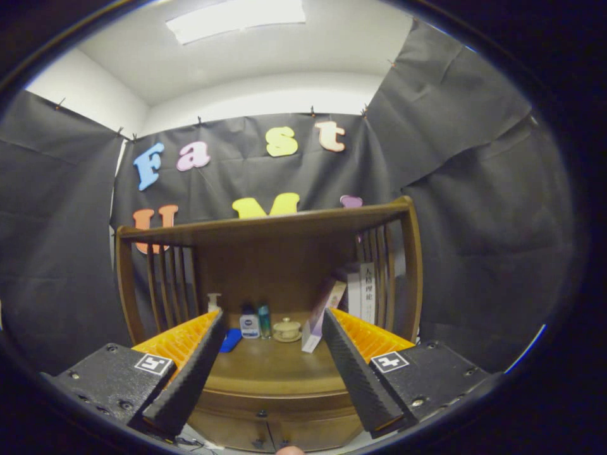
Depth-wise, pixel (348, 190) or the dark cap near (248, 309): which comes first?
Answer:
the dark cap near (248, 309)
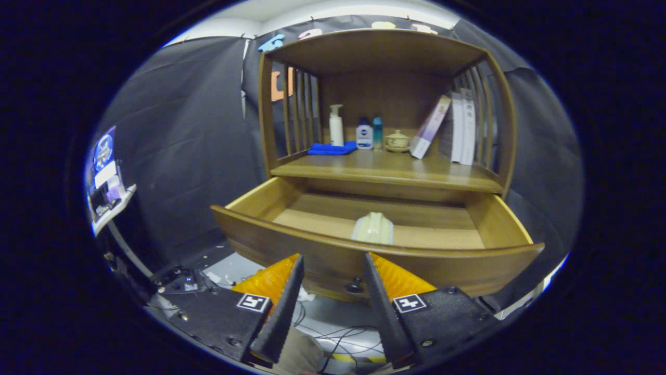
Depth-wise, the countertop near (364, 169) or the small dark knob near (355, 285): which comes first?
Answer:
the small dark knob
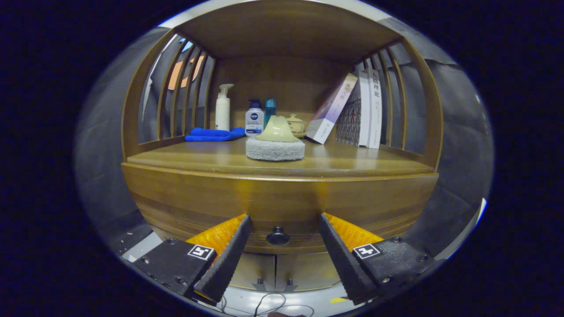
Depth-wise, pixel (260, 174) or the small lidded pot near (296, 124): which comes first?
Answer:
pixel (260, 174)
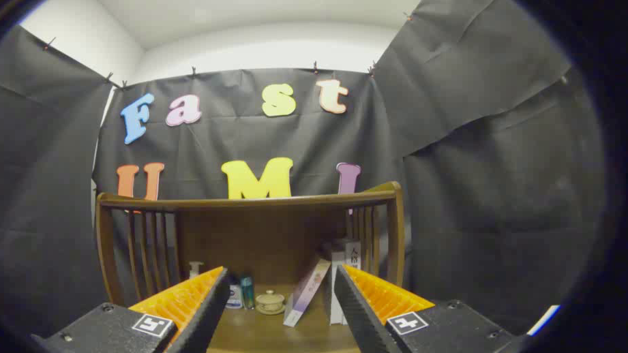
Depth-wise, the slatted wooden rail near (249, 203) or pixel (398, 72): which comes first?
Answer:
the slatted wooden rail near (249, 203)
